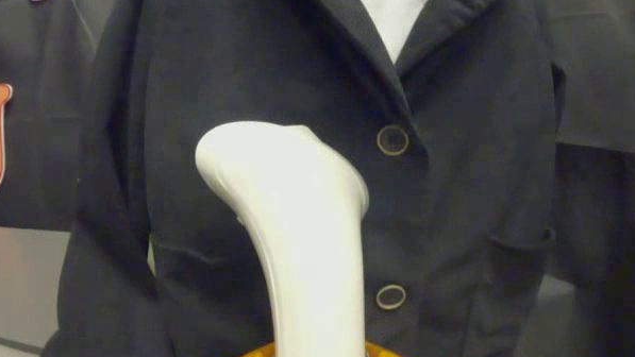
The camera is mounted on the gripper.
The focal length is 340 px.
Question: The spot at pixel (516, 154) — depth? Reply in plain English.
Answer: Along the camera's viewing axis, the spot at pixel (516, 154) is 25.4 cm out.

Question: From where this photo was taken, how far away is the spot at pixel (500, 151)? Reply in plain English.
Answer: Seen from the camera, the spot at pixel (500, 151) lies at a depth of 25.2 cm.

Question: Farther one, the spot at pixel (595, 309) or the spot at pixel (510, 223)? Reply in plain English.
Answer: Looking at the spot at pixel (595, 309) and the spot at pixel (510, 223), the one further back is the spot at pixel (595, 309).

